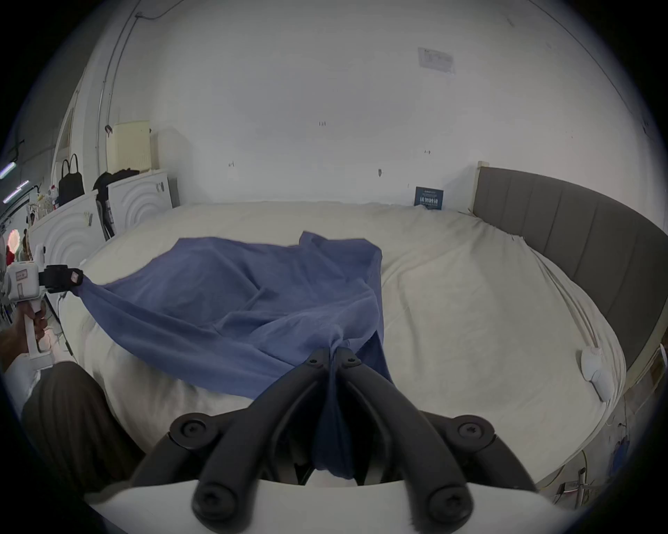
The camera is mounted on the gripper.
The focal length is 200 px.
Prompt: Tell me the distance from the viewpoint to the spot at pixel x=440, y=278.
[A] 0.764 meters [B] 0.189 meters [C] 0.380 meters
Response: C

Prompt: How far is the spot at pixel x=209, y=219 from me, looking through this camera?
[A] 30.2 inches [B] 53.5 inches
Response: A

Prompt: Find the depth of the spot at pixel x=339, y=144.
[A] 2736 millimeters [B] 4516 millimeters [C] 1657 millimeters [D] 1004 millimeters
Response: D

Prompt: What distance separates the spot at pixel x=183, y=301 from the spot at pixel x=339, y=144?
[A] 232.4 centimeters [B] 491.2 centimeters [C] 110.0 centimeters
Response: C

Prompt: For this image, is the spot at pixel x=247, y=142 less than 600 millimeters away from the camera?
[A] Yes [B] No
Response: B

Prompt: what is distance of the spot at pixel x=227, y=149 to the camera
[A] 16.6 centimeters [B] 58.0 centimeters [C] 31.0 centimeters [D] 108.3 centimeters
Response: D

